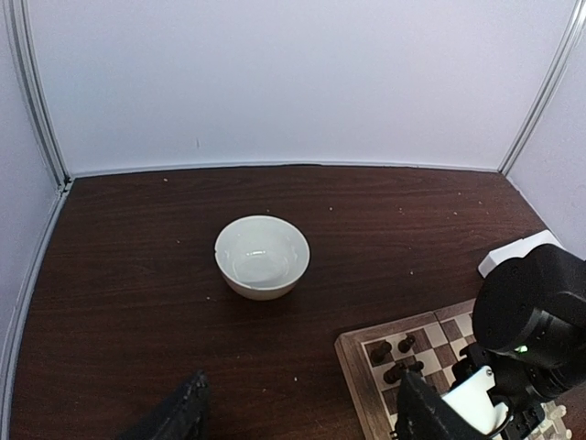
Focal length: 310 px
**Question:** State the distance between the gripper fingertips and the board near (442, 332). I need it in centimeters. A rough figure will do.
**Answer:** 34cm

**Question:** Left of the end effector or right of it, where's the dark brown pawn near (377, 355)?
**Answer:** right

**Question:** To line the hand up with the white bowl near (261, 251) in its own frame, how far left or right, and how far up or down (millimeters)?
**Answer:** 59mm left, then 115mm down

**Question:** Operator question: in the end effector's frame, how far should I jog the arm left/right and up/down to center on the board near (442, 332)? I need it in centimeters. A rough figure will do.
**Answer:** 19cm right, then 19cm down

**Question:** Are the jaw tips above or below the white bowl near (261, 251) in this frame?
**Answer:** below

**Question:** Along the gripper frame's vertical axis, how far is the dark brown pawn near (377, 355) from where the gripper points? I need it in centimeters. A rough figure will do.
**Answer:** 18cm down

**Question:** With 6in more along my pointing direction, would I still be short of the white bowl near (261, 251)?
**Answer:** yes

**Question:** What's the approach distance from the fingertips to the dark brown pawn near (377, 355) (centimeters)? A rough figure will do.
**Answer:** 18cm

